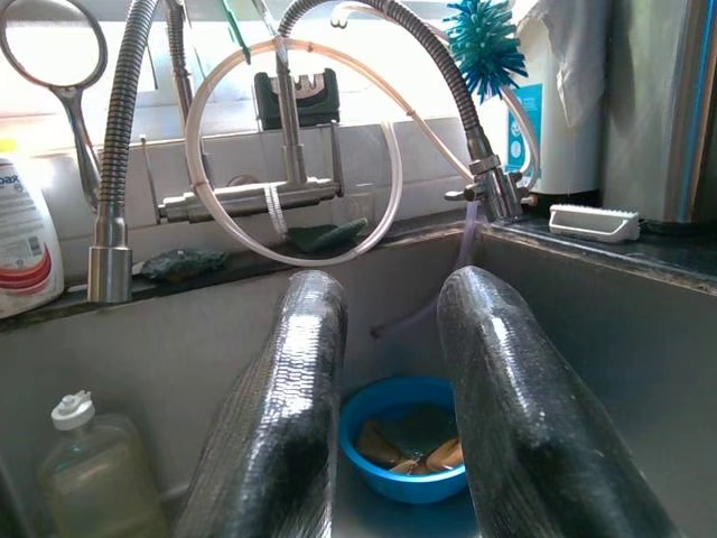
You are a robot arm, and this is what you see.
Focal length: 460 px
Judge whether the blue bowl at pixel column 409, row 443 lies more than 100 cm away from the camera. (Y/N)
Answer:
N
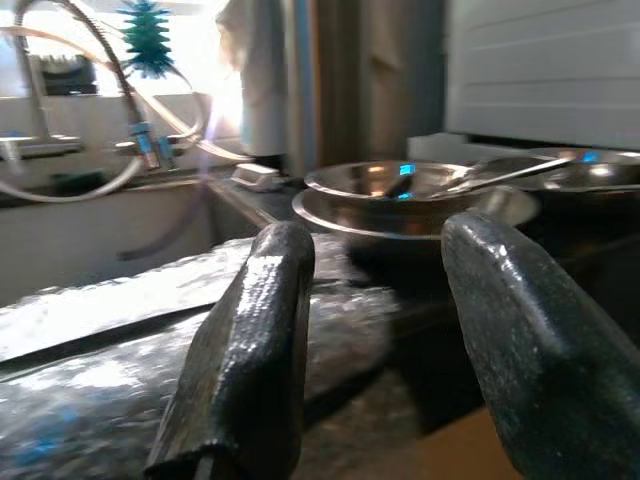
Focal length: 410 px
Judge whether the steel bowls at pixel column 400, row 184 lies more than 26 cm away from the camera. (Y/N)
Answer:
Y
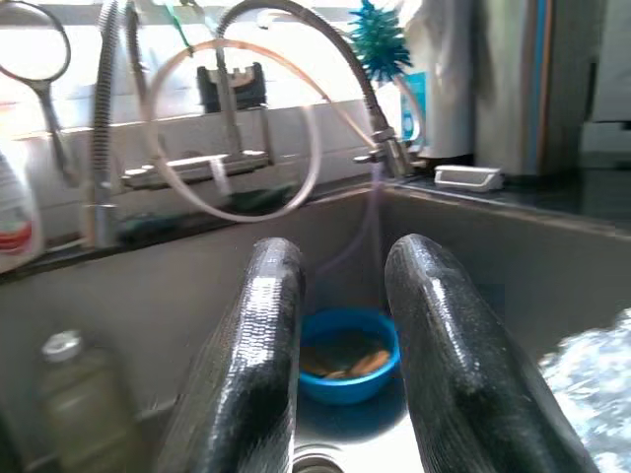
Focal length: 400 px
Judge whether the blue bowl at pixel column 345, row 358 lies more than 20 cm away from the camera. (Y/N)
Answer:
Y
